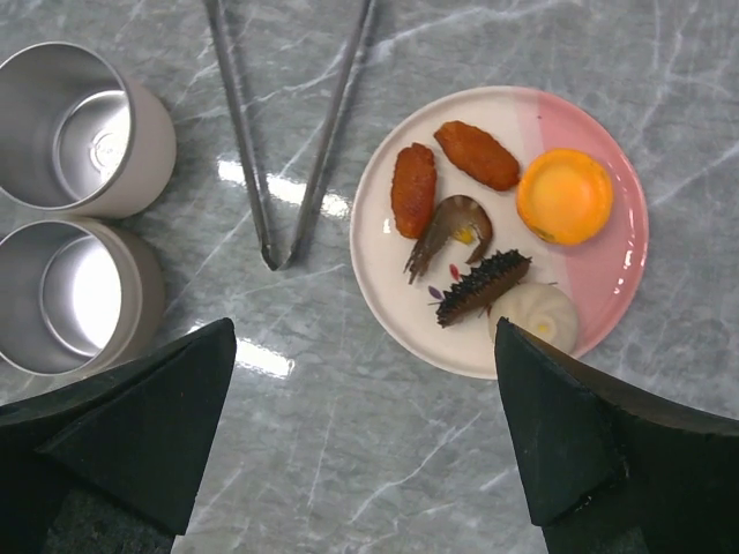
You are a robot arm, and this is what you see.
- Give the distance from the end effector fingertips to the plate at x=601, y=302. Give it in millimetres.
- Approximately 236 millimetres
- How much farther forward along the approach axis is the food at x=462, y=219 than the fingertips (millimetres)?
- Approximately 157 millimetres
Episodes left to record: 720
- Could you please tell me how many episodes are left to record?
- There are 720 episodes left to record.
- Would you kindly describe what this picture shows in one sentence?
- Two dark gripper fingers reach over a grey marbled surface holding a pink and white plate of assorted food items, a pair of metal tongs and two metal-lined cups.
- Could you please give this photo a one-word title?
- Food
